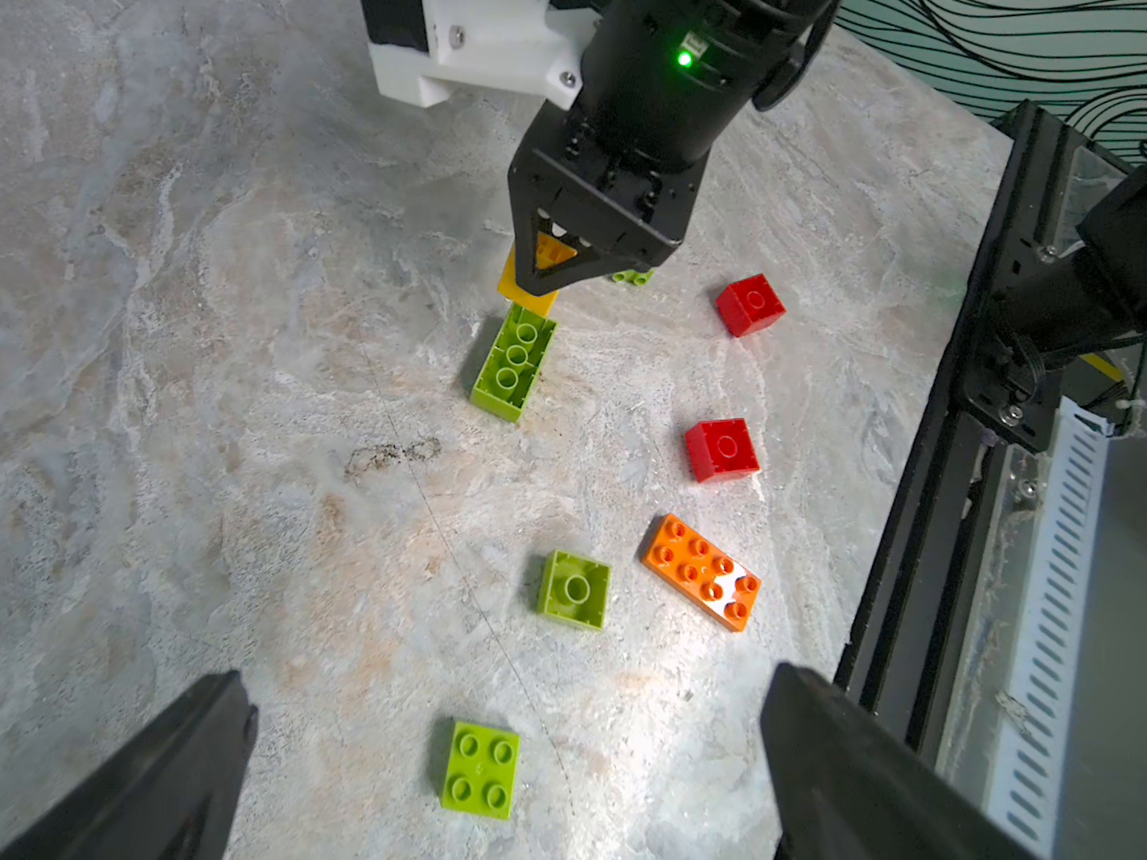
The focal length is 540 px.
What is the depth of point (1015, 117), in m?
0.571
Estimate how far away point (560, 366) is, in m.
0.355
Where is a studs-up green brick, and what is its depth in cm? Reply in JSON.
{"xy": [480, 769], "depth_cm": 25.7}
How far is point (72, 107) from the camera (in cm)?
36.6
